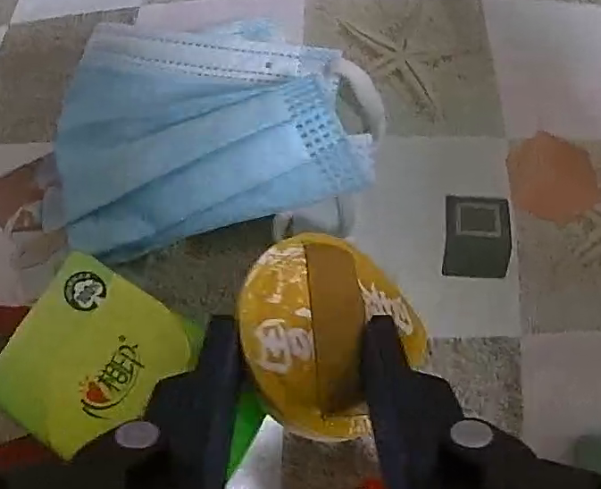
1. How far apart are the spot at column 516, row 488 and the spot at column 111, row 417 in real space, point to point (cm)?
8.9
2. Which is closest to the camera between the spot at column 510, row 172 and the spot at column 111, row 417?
spot at column 111, row 417
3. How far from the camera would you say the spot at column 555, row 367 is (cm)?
14.3
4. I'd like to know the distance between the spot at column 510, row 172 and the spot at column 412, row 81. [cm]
4.5
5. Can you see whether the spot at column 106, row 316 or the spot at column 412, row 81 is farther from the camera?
spot at column 412, row 81
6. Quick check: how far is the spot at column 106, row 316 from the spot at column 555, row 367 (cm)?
12.1
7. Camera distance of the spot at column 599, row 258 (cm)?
15.0
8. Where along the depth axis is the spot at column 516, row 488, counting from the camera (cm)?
6.9
